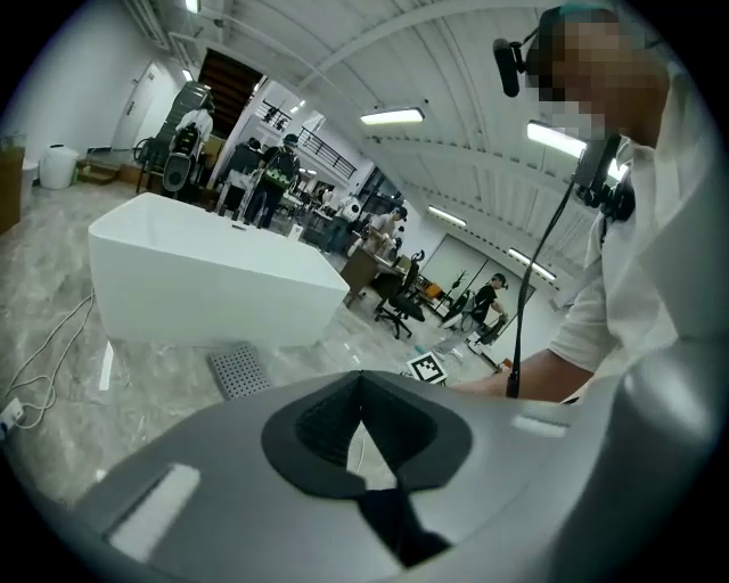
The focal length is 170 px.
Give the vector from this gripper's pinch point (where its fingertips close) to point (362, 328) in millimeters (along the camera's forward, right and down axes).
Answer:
(1912, 7, 415)

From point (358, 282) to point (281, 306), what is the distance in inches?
54.81

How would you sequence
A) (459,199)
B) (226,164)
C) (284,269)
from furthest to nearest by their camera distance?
(459,199) → (226,164) → (284,269)

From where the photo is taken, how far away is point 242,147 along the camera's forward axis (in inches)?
87.18

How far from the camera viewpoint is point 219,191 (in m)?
2.283

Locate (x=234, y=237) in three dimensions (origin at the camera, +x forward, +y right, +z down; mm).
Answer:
(869, -760, -311)

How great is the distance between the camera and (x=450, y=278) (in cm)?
492.3

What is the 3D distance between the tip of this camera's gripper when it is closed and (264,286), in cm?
83.9

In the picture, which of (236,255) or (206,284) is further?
(236,255)

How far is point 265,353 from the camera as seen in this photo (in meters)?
1.007

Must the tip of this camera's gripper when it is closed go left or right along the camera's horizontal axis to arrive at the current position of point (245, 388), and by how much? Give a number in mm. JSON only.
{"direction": "left", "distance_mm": 569}

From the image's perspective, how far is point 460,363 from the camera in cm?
283.5

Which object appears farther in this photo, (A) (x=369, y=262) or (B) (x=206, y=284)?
(A) (x=369, y=262)

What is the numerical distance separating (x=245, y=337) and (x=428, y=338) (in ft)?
9.608

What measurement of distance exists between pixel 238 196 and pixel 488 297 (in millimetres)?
4086

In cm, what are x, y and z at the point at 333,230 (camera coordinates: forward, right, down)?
(351.4, -60.1, -124.9)

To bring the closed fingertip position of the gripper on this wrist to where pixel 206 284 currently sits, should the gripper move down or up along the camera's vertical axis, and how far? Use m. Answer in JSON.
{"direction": "up", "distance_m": 0.076}

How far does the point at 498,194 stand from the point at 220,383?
413.5 cm

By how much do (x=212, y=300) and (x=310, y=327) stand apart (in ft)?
2.176

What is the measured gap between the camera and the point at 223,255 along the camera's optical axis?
0.661 metres

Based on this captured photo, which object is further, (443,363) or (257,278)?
(443,363)

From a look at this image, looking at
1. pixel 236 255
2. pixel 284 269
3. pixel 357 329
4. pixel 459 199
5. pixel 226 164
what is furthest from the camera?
pixel 459 199

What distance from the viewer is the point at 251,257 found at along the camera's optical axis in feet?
2.603

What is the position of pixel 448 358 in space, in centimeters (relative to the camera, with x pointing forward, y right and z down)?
(274.8, 153.6, 122.3)

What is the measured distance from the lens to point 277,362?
1.005 metres

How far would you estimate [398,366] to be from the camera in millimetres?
1728

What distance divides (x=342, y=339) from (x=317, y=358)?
401mm
